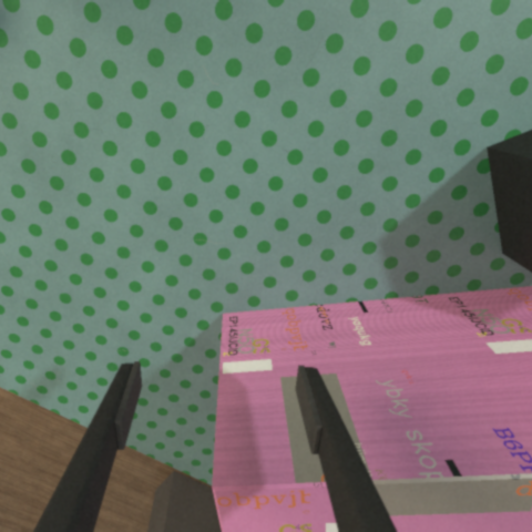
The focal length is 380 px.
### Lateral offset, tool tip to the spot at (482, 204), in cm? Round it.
12 cm right

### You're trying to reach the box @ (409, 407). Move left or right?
right

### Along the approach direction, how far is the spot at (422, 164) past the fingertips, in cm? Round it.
around 8 cm

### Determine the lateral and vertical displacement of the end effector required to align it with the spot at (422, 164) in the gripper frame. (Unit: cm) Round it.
9 cm right / 5 cm up

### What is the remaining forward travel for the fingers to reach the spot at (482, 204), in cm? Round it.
around 7 cm

